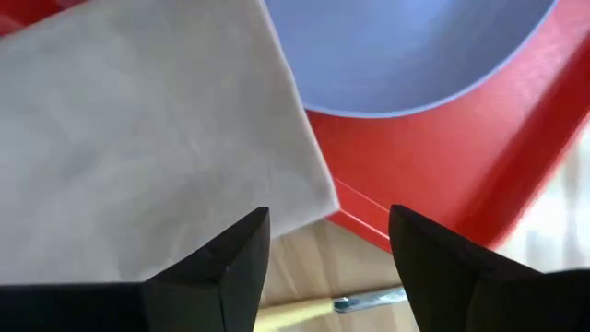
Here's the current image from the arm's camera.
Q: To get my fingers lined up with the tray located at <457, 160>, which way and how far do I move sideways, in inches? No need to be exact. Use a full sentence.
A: With respect to the gripper tips, the lateral displacement of the tray located at <457, 160> is 4 inches right.
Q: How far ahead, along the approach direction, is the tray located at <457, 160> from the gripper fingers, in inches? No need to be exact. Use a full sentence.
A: Only counting the approach direction, the tray located at <457, 160> is forward of the fingertip plane by 4 inches.
